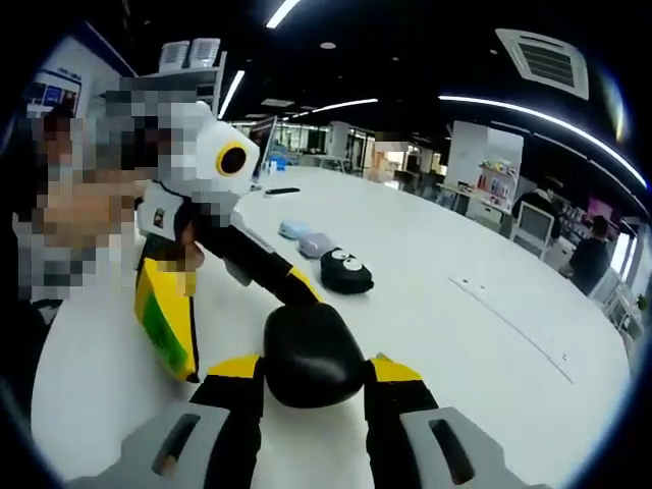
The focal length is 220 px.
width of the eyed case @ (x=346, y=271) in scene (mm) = 58
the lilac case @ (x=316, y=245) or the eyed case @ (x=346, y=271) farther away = lilac case
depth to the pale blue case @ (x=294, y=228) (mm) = 351
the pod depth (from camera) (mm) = 97
